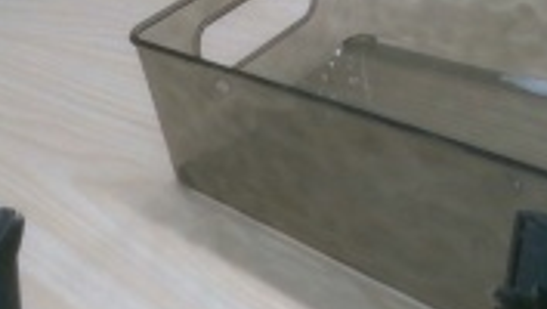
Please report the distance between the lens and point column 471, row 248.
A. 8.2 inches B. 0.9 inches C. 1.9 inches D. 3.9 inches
A.
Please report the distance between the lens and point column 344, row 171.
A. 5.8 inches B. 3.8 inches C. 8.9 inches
C.
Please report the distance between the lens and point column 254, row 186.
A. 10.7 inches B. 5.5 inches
A.
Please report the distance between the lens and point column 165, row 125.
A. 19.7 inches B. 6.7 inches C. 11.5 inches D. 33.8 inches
C.
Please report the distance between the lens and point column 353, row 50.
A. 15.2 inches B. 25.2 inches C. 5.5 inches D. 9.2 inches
A.
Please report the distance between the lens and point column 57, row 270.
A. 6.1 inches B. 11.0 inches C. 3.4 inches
B.
